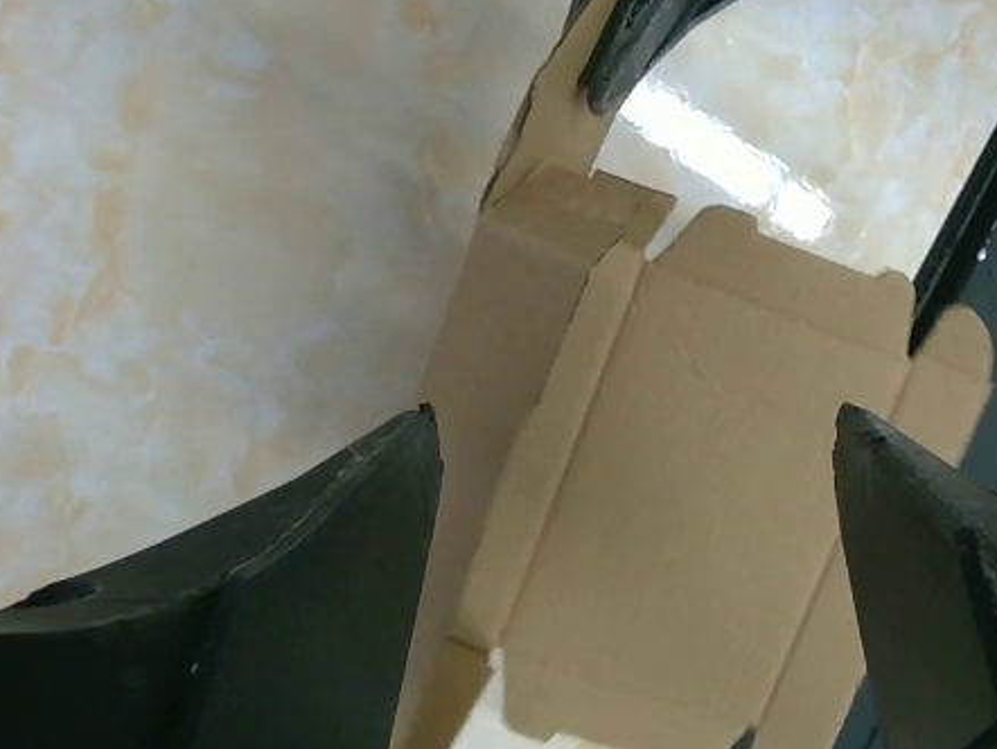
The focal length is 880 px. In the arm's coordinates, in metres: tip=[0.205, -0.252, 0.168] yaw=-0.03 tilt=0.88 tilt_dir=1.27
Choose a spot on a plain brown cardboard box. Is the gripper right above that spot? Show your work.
Plain brown cardboard box: pixel (639, 409)
Spot straight below the gripper: (497, 364)
Error right in the image ≈ 0.030 m
Error up in the image ≈ -0.009 m
Image right, in the arm's axes = (cos(yaw), sin(yaw)) = (cos(-0.03), sin(-0.03)) = (1.000, -0.030)
Image up, in the arm's axes = (-sin(yaw), cos(yaw)) = (0.030, 1.000)
Move = error right × image right + error up × image up = 0.030 × (1.000, -0.030) + (-0.009) × (0.030, 1.000) = (0.030, -0.010) m
Goal = tip + move = (0.205, -0.252) + (0.030, -0.010) = (0.235, -0.262) m
Distance to move = √(0.030² + (-0.010)²) = 0.032 m
Lined up (within 0.02 m)? 0.032 ≥ 0.02, so no
